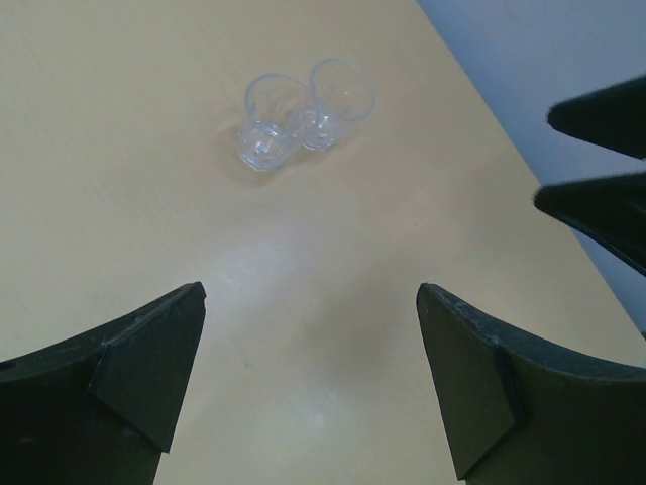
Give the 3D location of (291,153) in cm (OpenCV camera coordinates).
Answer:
(-3.4, -9.2, 38.2)

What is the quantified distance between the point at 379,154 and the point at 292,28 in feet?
0.537

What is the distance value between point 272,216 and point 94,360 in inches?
11.08

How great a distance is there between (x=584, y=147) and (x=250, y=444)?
0.511m

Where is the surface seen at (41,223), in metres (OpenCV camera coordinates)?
(-0.206, -0.018, 0.283)

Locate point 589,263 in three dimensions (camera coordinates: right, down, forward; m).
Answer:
(0.356, 0.020, 0.527)

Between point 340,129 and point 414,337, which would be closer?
point 414,337

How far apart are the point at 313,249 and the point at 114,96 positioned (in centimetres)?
21.2

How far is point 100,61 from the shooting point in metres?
0.330

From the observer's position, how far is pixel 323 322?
0.352 meters

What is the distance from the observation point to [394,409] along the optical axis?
14.15 inches

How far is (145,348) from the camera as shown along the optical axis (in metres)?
0.103

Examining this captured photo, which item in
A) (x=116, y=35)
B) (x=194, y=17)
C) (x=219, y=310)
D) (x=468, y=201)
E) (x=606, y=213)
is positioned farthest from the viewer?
(x=468, y=201)

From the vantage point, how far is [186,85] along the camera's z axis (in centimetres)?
35.5

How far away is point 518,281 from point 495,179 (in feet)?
0.425

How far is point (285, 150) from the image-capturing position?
380 millimetres

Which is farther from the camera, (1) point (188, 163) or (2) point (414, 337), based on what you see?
(2) point (414, 337)

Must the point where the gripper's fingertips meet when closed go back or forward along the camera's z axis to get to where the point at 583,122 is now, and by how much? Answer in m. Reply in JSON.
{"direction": "forward", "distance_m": 0.066}

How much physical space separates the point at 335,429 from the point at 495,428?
0.275m

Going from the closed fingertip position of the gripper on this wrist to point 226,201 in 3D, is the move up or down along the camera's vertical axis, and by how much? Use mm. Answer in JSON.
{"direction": "up", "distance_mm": 57}

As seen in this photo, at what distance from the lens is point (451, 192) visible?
45.7cm

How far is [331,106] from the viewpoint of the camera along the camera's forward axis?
0.416 meters

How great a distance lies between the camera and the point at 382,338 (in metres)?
0.372

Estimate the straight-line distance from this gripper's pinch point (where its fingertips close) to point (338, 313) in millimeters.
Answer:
216

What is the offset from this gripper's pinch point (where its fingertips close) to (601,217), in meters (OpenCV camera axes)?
(0.127, -0.030, 0.023)

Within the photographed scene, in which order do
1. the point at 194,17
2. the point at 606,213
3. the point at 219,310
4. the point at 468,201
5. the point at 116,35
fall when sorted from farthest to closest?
the point at 468,201, the point at 194,17, the point at 116,35, the point at 219,310, the point at 606,213
